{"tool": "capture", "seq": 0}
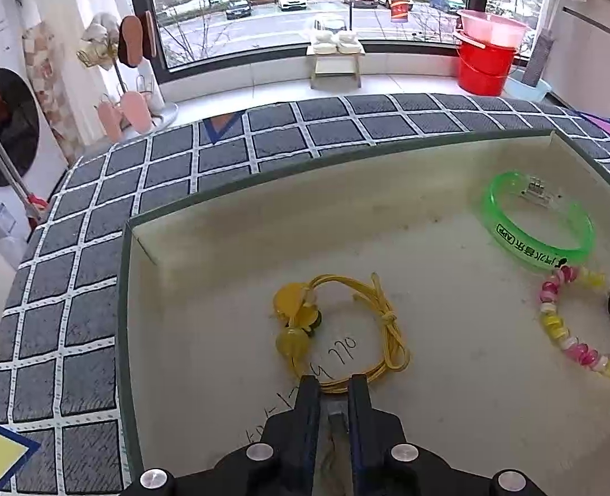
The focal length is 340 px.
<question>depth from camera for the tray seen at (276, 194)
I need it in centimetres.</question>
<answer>The camera is 17.2 cm from the tray seen at (276, 194).</answer>
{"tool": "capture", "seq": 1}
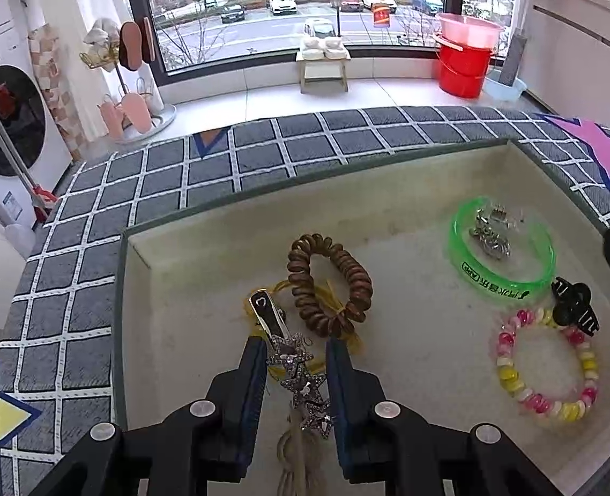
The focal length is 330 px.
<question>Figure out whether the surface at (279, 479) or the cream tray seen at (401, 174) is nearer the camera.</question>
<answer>the surface at (279, 479)</answer>
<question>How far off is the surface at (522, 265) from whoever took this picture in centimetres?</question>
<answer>The camera is 17.5 cm from the surface at (522, 265).</answer>
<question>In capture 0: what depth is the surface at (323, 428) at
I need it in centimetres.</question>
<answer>Depth: 11.4 cm.</answer>
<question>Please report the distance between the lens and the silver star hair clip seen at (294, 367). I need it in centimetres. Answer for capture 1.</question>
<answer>Close to 12.0 cm.</answer>
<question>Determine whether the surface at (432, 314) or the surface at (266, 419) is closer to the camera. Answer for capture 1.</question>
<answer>The nearer one is the surface at (266, 419).</answer>
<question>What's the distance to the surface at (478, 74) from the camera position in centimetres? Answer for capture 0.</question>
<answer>Roughly 145.6 cm.</answer>
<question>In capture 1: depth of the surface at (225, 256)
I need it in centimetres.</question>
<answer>Close to 19.2 cm.</answer>
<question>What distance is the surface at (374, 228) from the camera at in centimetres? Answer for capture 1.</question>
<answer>I'd say 20.1 cm.</answer>
